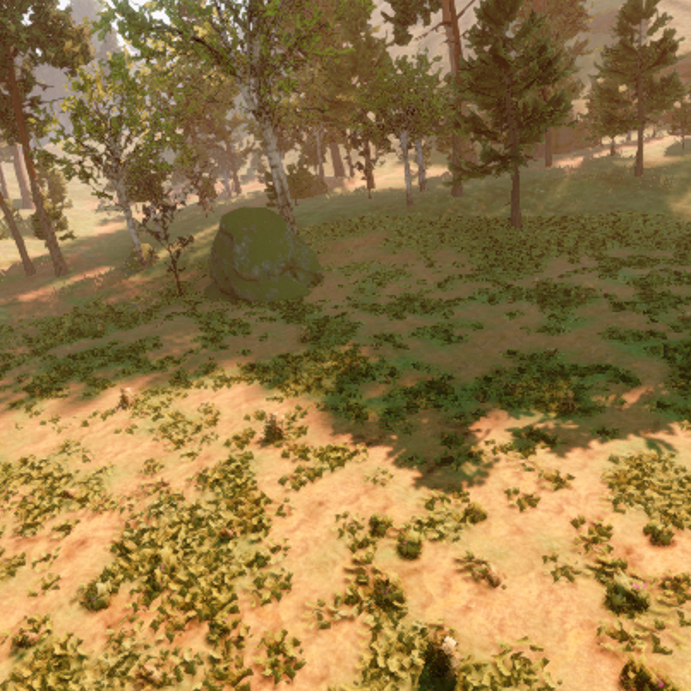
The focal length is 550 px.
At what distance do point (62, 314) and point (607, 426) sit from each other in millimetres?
31909

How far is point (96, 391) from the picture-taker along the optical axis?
70.5 ft

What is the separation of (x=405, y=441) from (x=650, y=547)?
6455 mm

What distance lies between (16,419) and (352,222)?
83.8ft

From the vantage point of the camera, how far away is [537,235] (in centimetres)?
3462

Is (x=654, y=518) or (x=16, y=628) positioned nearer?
(x=16, y=628)

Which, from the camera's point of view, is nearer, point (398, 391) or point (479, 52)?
point (398, 391)

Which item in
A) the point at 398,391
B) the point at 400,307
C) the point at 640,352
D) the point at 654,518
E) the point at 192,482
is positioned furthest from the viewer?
the point at 400,307

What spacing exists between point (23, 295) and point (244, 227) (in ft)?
60.7

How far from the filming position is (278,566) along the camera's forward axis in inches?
492

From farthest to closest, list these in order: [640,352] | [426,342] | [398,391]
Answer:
[426,342]
[640,352]
[398,391]

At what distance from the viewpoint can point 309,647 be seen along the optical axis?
10.7m

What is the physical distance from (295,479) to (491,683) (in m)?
6.84

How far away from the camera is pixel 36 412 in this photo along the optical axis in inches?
796

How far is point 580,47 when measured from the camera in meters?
52.7

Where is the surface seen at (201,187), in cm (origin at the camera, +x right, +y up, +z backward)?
(-1478, 1612, -5339)

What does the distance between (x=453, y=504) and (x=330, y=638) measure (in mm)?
4646

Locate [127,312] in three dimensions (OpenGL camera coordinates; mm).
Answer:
(-13890, 2102, -33347)

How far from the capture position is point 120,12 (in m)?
27.6

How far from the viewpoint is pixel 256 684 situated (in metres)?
10.0

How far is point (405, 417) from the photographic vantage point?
18.3 meters

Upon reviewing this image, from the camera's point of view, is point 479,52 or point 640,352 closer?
point 640,352

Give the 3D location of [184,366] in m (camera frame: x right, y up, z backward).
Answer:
(-7.04, -0.84, -23.17)
